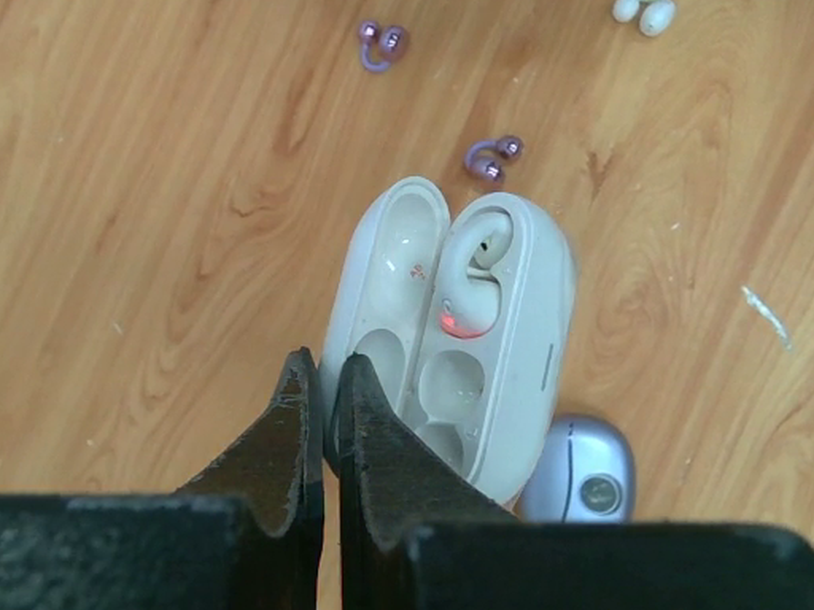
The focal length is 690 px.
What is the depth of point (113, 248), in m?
0.397
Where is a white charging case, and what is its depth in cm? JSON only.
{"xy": [469, 388], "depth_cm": 14.2}
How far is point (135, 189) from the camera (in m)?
0.399
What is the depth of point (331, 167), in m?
0.370
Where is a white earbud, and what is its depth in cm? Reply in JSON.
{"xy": [657, 15], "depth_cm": 32.4}
